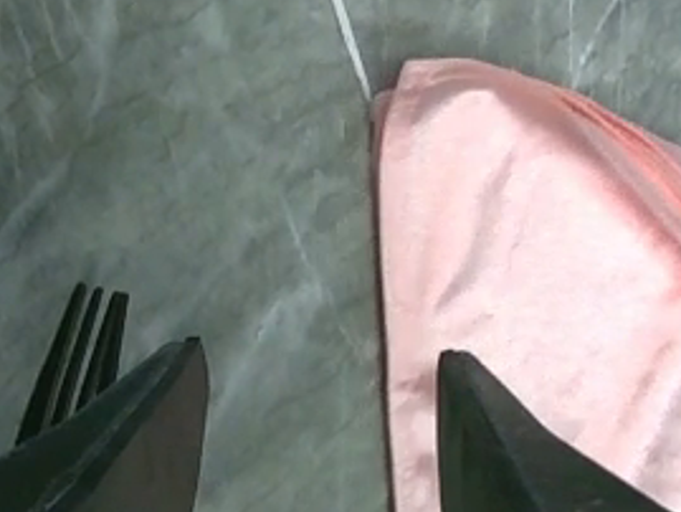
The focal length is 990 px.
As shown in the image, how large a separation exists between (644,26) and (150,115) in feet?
0.598

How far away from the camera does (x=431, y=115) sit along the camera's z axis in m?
0.268

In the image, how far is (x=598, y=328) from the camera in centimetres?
32.6

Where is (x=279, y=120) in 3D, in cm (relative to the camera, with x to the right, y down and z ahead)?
(-1.5, -3.4, 25.3)

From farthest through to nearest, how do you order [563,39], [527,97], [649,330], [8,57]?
1. [649,330]
2. [563,39]
3. [527,97]
4. [8,57]

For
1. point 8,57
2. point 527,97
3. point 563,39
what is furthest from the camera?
point 563,39

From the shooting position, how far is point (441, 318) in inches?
11.19

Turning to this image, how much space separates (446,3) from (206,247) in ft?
0.326

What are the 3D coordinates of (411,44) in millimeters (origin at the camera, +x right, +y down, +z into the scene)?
(20, -58, 274)

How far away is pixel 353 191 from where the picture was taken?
0.269m

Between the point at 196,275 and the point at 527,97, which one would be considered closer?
the point at 196,275

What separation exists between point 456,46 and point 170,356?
176 mm

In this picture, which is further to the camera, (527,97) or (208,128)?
(527,97)

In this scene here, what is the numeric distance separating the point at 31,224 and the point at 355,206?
8.9 cm

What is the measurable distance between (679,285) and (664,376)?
3.3 cm

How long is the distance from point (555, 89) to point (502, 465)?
21.9 centimetres

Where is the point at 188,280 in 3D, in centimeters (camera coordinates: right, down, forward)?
(-3.7, 0.6, 24.4)

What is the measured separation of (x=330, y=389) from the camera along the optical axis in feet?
0.899

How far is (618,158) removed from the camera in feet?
1.016

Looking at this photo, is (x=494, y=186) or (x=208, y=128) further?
(x=494, y=186)

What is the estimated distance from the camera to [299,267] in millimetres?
262

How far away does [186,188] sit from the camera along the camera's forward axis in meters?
0.240

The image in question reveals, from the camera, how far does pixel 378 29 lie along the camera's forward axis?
0.267m
